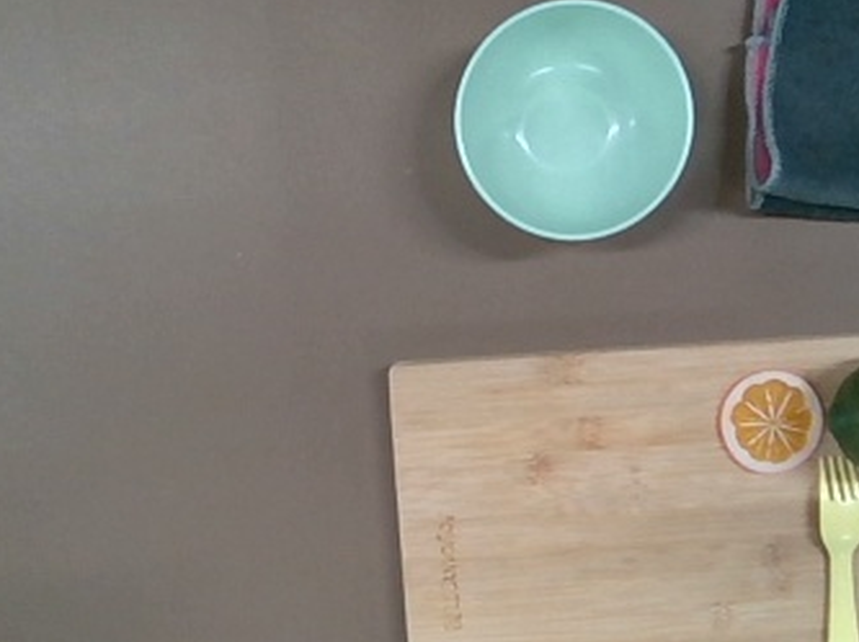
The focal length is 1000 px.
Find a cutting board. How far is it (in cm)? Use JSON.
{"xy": [584, 535], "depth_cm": 56.5}
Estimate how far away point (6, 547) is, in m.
0.58
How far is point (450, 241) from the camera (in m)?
0.56
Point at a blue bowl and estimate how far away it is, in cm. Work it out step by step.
Position in the image: (573, 96)
Edge pixels: (455, 118), (692, 118)
Size in the image = 692 - 455 = 237 px
True size ≈ 12.0 cm
Depth = focal length · true size / size in the image = 1000 · 12.0 / 237 = 50.6 cm
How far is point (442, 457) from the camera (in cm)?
56.2
